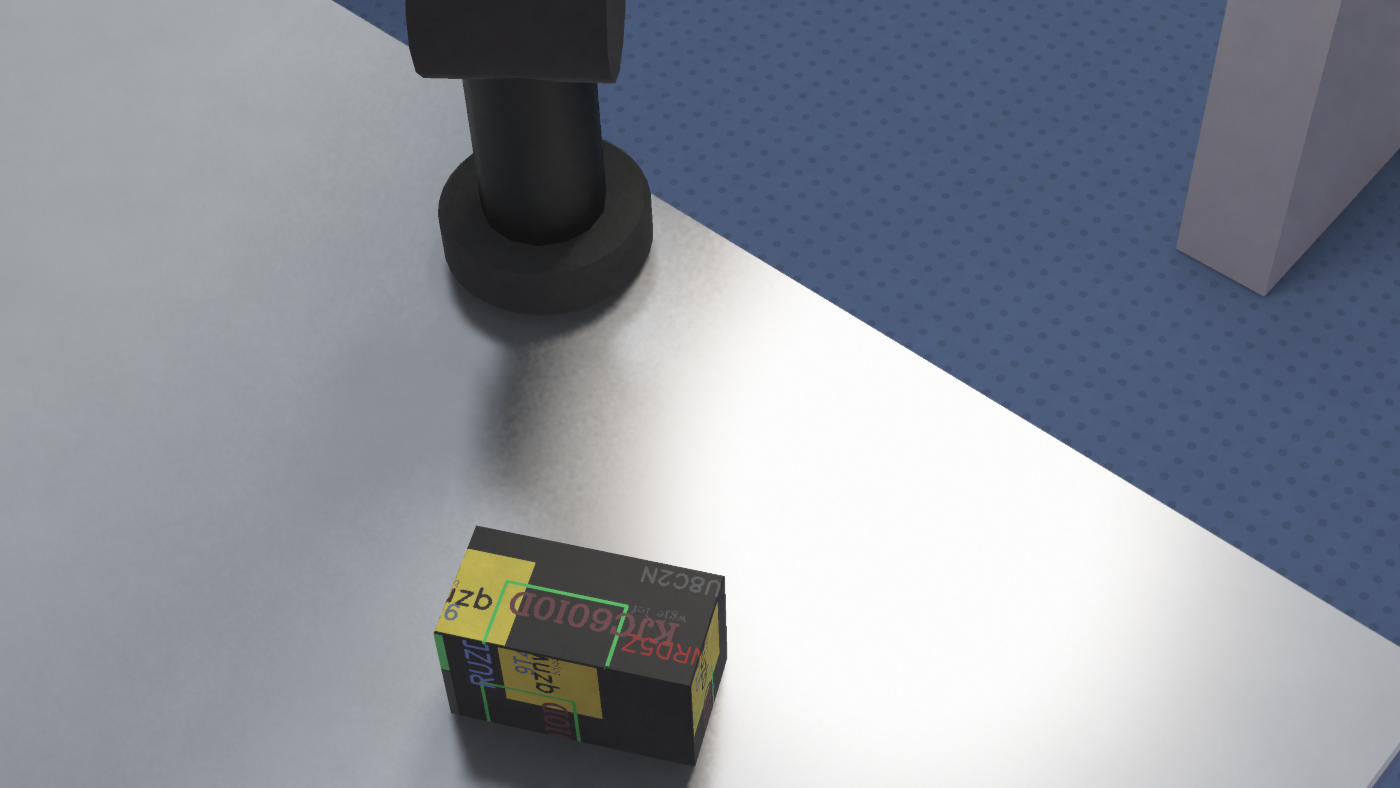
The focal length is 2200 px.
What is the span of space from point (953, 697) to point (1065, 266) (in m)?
1.474

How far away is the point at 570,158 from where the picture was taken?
4.093 feet

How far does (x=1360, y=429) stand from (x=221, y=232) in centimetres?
145.0

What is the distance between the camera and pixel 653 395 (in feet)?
4.149

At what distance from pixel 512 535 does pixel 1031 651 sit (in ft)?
0.911

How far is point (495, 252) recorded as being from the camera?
1.290m

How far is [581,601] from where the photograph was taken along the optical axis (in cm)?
108.5

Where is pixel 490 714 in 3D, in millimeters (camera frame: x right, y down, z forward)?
(-107, 164, 1125)

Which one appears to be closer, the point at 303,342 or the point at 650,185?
the point at 303,342

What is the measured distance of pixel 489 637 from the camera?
1.073 m

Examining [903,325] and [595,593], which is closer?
[595,593]

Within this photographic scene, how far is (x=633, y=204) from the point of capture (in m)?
1.312

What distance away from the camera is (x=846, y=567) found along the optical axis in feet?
3.892

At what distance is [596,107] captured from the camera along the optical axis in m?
1.251

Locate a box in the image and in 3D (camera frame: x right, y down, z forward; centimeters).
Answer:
(584, 644), at (-5.6, 12.2, 106.9)

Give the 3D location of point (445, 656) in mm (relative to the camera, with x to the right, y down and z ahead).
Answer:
(-126, 130, 1091)

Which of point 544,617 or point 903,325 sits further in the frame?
point 903,325

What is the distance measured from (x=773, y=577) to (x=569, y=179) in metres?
0.260
